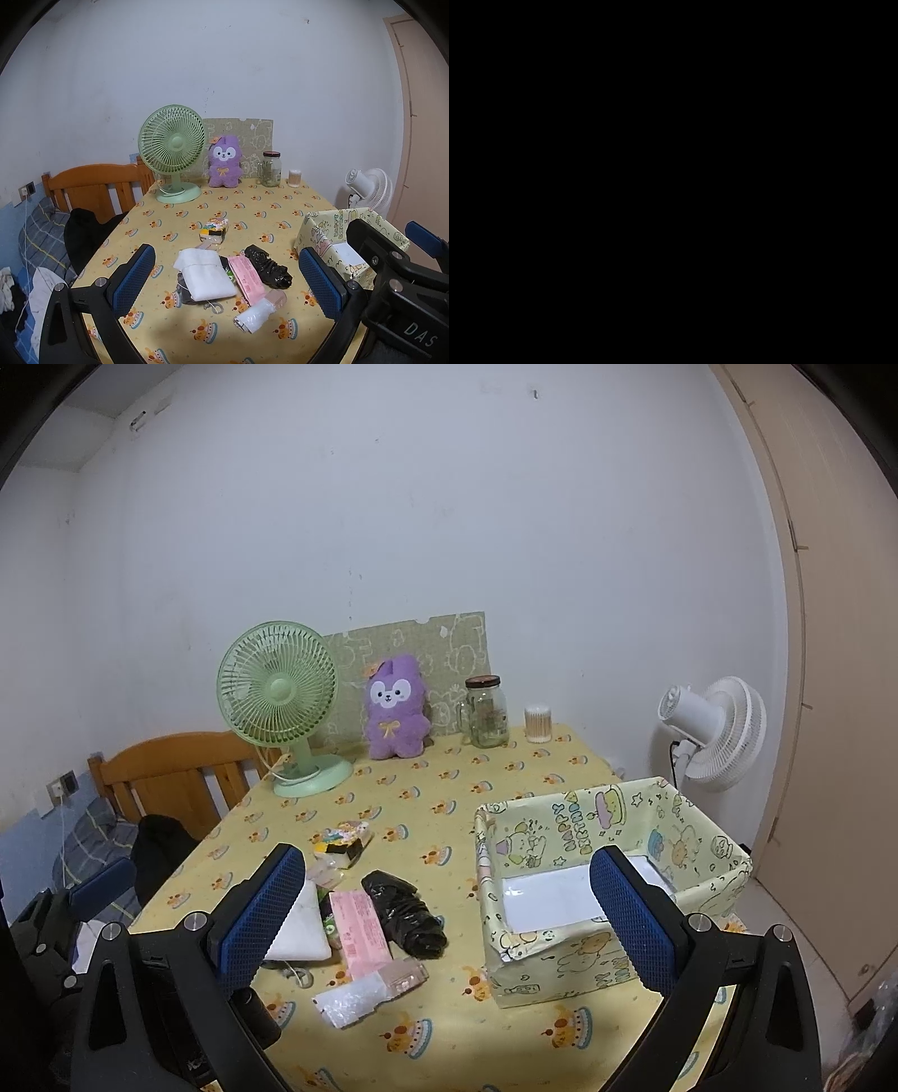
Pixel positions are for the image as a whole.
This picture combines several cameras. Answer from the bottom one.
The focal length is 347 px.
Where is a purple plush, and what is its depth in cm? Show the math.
Location: (395, 708)
Edges: (393, 657), (400, 757)
Size in the image = √((400 − 393)² + (757 − 657)²) = 100 px
Actual size ≈ 21.8 cm
Distance = focal length × actual size / size in the image = 347 × 21.8 / 100 = 75.6 cm
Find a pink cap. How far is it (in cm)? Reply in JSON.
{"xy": [370, 988], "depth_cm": 21.7}
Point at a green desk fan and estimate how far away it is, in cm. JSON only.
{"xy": [281, 705], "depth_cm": 50.9}
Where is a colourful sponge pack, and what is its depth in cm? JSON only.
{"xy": [343, 840], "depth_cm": 41.5}
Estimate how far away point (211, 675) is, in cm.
75.0
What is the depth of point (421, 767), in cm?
66.4
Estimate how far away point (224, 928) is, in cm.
6.2
